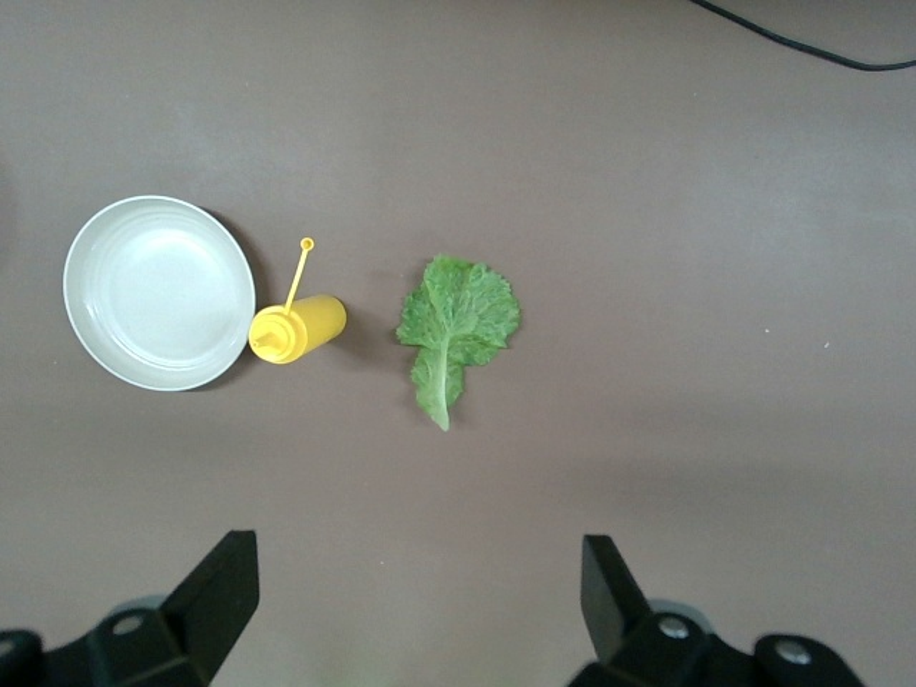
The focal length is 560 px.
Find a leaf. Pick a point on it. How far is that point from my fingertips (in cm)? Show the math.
Where the fingertips would meet: at (425, 547), depth ≈ 16.4 cm
Leaf: at (463, 315), depth ≈ 56.0 cm
Ahead = object depth - fingertip depth = 56.0 - 16.4 = 39.6 cm
Right of the fingertips ≈ 1.2 cm
Down from the fingertips ≈ -9.0 cm
Total distance = √(ahead² + right² + down²) = √(39.6² + 1.2² + (-9.0)²) = 40.6 cm
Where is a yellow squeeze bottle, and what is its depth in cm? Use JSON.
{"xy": [291, 329], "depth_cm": 43.5}
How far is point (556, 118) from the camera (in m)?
0.55
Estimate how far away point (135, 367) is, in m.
0.58
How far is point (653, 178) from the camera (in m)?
0.55
